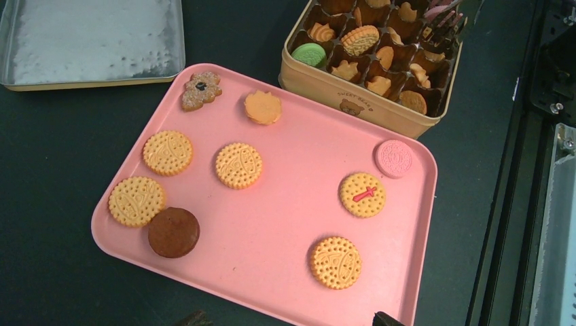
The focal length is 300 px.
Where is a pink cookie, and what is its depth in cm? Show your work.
Pixel: (392, 152)
Opposite edges: (375, 159), (411, 159)
Apparent size = 411 - 375 = 36 px
Real size ≈ 4.2 cm
Distance from the camera = focal length · real size / apparent size = 300 · 4.2 / 36 = 35.0 cm
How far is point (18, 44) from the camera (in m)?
0.319
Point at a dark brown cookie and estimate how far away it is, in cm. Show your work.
Pixel: (172, 227)
Opposite edges: (148, 232), (199, 232)
Apparent size = 199 - 148 = 51 px
Real size ≈ 4.4 cm
Distance from the camera = focal length · real size / apparent size = 300 · 4.4 / 51 = 25.9 cm
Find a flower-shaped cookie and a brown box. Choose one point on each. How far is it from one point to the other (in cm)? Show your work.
Flower-shaped cookie: pixel (202, 88), depth ≈ 32.3 cm
Brown box: pixel (310, 81), depth ≈ 31.5 cm
Offset across the image ≈ 11.8 cm
Depth offset = 32.3 - 31.5 = 0.8 cm
Total distance = √(offset across the image² + depth offset²) = √(11.8² + 0.8²) = 11.8 cm
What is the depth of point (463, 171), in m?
0.341
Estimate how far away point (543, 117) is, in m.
0.385
